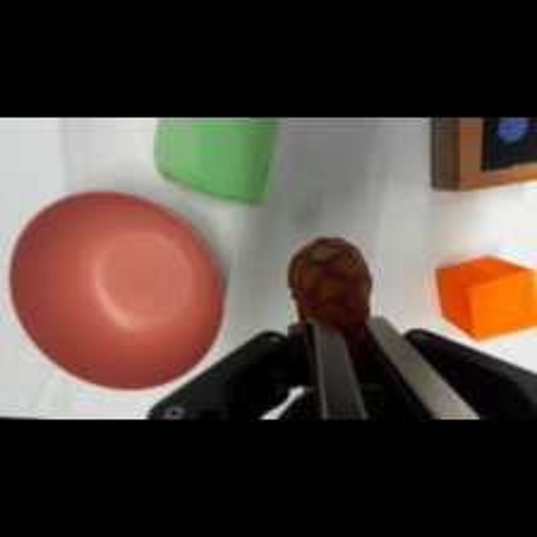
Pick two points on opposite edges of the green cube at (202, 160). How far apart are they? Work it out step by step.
Real span ≈ 9.9 cm
Edge pixels: (154, 160), (269, 160)
Apparent span = 269 - 154 = 115 px
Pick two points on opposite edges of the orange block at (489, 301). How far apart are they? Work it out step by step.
Real span ≈ 7.2 cm
Edge pixels: (479, 260), (498, 335)
Apparent span = √((498 - 479)² + (335 - 260)²) = 77 px
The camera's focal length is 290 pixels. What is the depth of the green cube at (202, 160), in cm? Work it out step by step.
Distance from the camera = focal length × real span / apparent span = 290 × 9.9 / 115 = 25.0 cm
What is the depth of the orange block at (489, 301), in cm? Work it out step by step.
Distance from the camera = focal length × real span / apparent span = 290 × 7.2 / 77 = 27.1 cm
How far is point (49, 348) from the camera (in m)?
0.26
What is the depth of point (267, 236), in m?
0.29
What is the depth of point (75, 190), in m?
0.28
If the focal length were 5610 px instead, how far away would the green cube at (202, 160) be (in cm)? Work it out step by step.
Distance from the camera = focal length × real span / apparent span = 5610 × 9.9 / 115 = 482.9 cm
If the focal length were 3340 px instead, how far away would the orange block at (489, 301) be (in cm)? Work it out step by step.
Distance from the camera = focal length × real span / apparent span = 3340 × 7.2 / 77 = 312.3 cm
